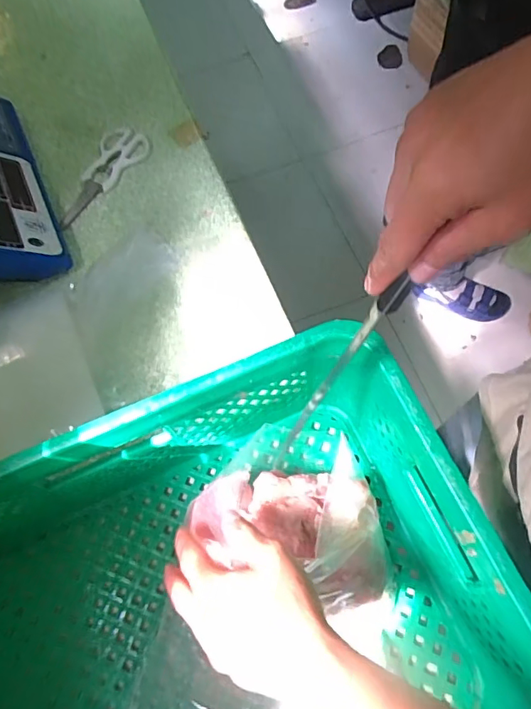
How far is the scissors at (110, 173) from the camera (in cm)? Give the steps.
Edges: (60, 222), (151, 142)
True size parallel to the image plane: about 17.3 cm
Size in pixels = sqrt((151 - 60)^2 + (222 - 142)^2) = 121 px
Focal length: about 490 px
Distance from the camera = focal length * true size / size in pixels = 490 * 17.3 / 121 = 70.1 cm
